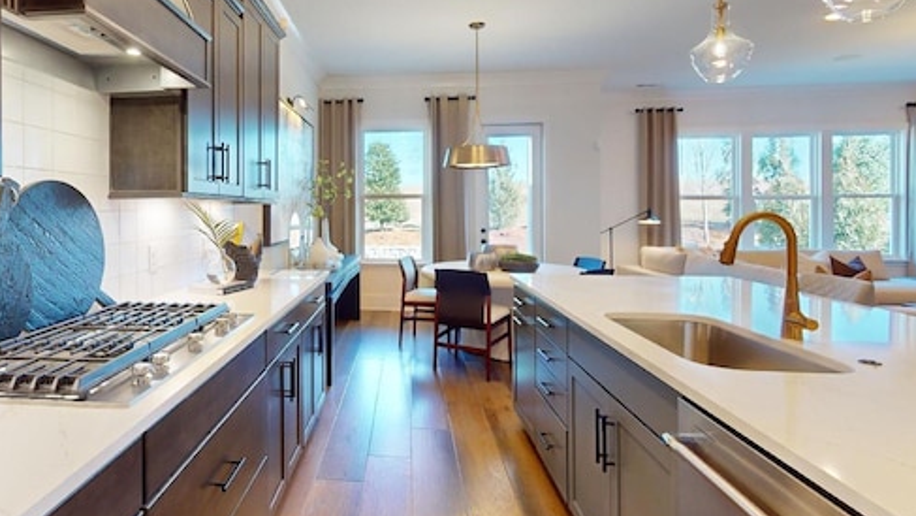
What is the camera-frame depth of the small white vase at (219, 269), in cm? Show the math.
Opposite edges: (221, 248), (221, 287)
True span parallel to the image plane ≈ 19.4 cm
Span in pixels = 287 − 248 = 39 px
Focal length ≈ 490 px
Depth = focal length × true span / span in pixels = 490 × 19.4 / 39 = 243.7 cm
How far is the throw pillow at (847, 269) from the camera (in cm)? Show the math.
Opposite edges: (829, 266), (870, 270)
True span parallel to the image plane ≈ 42.3 cm
Span in pixels = √((870 − 829)² + (270 − 266)²) = 41 px
Depth = focal length × true span / span in pixels = 490 × 42.3 / 41 = 505.5 cm
